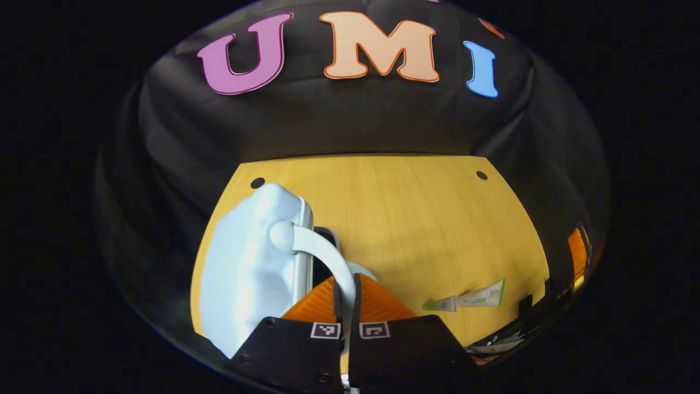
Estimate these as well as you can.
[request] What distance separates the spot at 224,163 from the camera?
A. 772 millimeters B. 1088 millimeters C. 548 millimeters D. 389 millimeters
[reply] C
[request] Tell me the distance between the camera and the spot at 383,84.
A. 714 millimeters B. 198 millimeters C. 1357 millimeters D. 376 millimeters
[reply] D
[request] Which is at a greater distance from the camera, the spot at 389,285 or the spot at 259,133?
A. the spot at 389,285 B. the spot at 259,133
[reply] B
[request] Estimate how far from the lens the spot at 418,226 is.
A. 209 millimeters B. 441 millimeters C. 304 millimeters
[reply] B
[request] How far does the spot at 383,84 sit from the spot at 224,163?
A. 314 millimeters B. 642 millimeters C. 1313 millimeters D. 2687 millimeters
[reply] B
